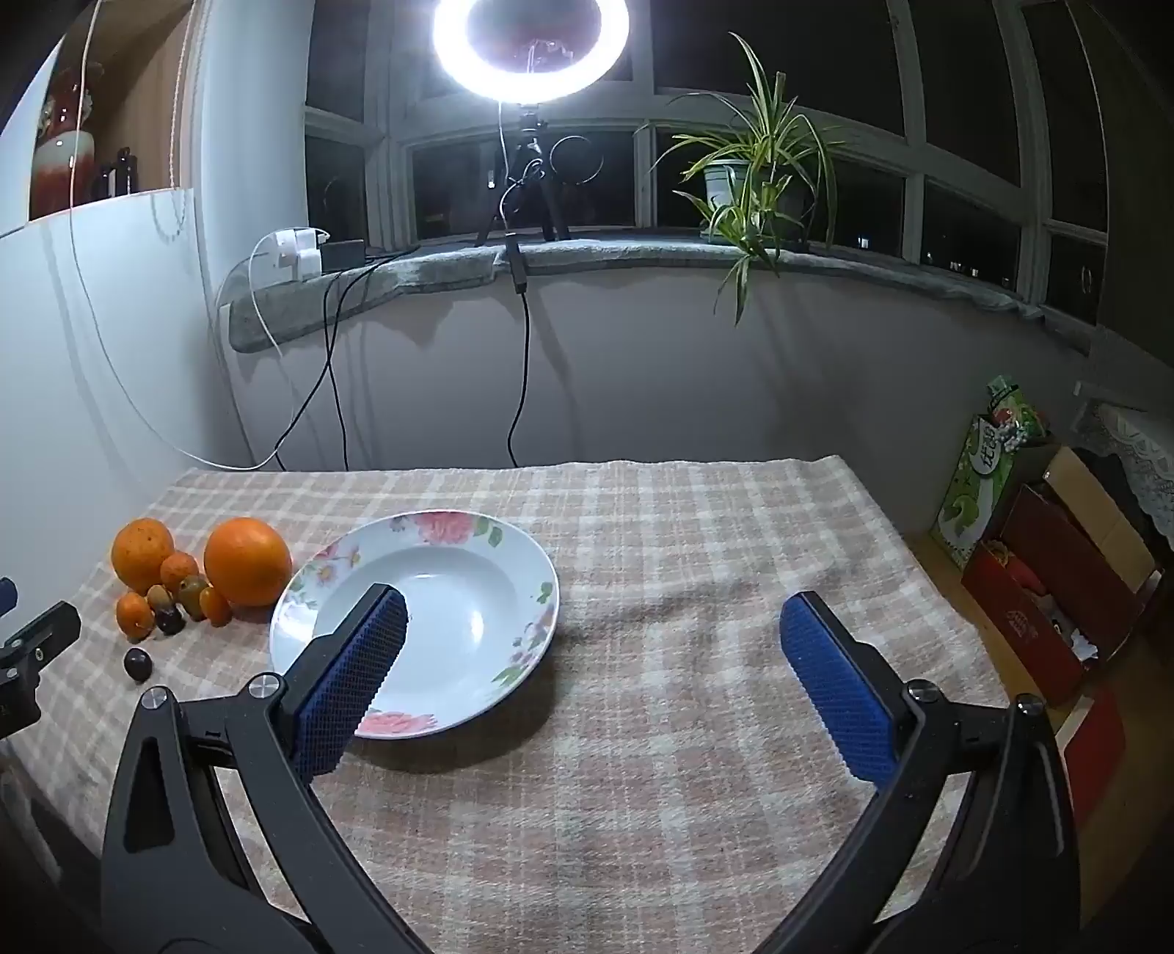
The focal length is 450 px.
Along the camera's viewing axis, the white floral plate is 273 mm out.
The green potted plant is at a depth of 386 mm.
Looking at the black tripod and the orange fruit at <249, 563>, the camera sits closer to the orange fruit.
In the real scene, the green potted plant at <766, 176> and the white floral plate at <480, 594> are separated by 480 mm, point to point.
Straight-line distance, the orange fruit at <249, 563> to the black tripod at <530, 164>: 532 mm.
